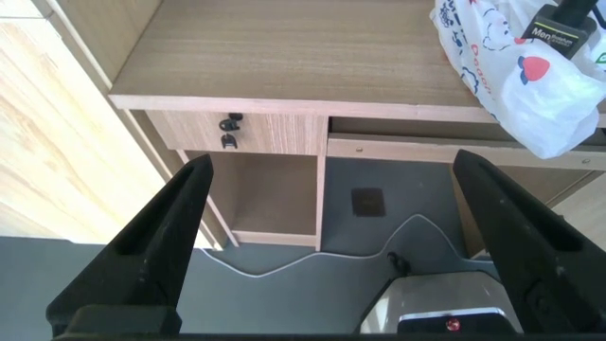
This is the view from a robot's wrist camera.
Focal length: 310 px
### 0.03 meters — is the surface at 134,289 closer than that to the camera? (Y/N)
N.

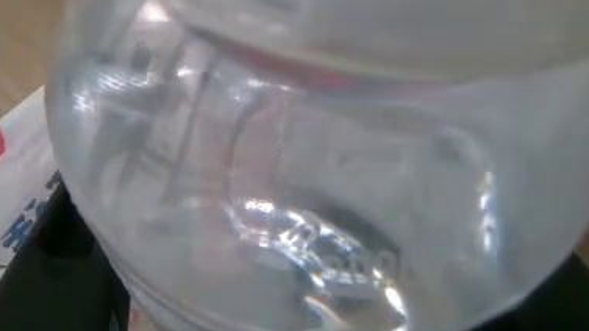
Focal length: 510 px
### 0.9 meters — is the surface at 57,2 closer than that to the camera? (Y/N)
Y.

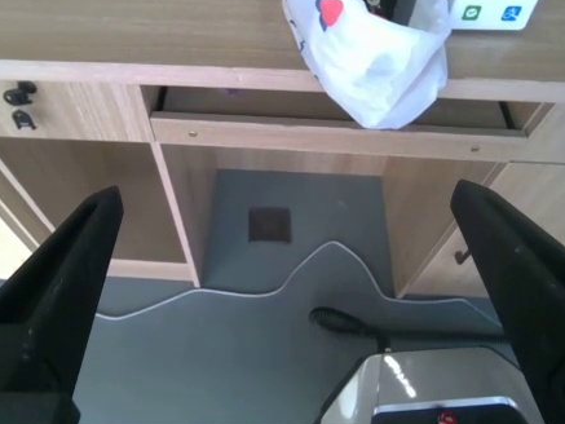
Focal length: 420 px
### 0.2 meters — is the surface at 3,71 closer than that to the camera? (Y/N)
N.

